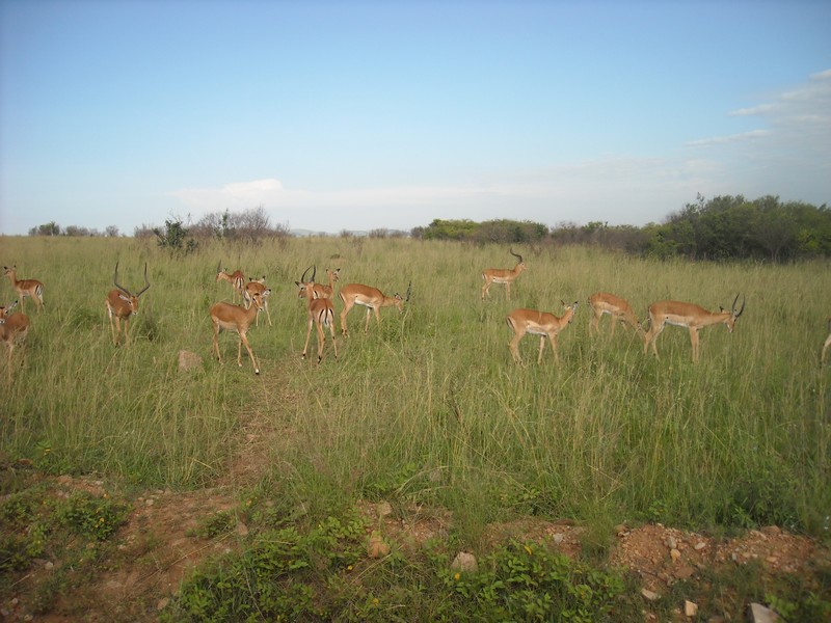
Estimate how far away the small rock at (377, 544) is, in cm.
472.0
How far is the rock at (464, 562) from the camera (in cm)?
447.0
